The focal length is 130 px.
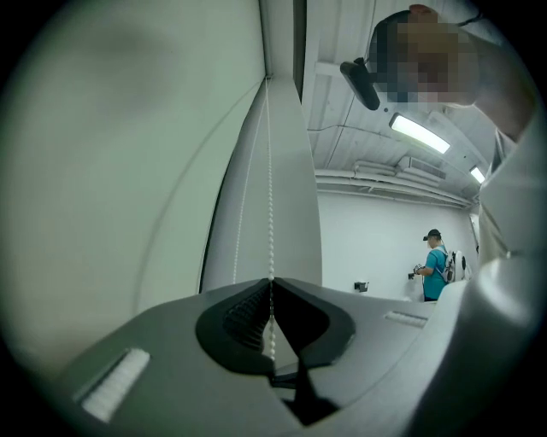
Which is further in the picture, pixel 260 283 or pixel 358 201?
pixel 358 201

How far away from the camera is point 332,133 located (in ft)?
4.840

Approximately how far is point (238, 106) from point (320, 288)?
441 millimetres

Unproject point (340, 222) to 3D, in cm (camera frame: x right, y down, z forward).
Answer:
(113.9, 8.6, 198.4)

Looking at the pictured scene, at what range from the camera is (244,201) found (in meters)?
0.286

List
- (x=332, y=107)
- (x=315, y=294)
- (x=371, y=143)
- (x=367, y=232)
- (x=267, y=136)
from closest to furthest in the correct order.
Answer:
(x=315, y=294) → (x=267, y=136) → (x=332, y=107) → (x=371, y=143) → (x=367, y=232)

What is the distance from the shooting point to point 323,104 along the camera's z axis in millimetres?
1136

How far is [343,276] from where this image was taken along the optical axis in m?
1.682

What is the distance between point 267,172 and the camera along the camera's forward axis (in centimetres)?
31.4

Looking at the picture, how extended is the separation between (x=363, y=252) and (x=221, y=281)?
2266 millimetres

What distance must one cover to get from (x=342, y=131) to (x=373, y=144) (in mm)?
570

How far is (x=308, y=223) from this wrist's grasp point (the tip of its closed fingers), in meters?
0.165

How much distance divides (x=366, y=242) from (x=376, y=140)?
160.8cm

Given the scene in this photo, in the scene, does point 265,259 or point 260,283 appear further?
point 265,259

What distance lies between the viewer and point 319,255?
0.748ft

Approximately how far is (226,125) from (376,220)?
265.0cm

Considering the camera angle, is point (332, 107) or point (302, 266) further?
point (332, 107)

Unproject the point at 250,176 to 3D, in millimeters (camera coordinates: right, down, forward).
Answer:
(-53, -103, 314)

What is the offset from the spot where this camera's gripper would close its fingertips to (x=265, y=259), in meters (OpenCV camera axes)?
(-0.020, 0.026, 0.125)

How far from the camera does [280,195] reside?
0.285 m

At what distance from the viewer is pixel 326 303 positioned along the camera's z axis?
0.062 meters

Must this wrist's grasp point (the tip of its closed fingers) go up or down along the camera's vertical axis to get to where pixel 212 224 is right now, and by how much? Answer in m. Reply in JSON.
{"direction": "up", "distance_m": 0.036}

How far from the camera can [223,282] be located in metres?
0.222

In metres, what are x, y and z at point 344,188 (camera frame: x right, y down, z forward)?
(1.294, -0.515, 2.077)

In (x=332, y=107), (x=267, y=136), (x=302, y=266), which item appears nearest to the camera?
(x=302, y=266)

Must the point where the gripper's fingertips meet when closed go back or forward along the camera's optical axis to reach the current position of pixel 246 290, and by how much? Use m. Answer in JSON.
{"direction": "back", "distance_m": 0.026}

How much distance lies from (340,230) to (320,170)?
39.90 inches
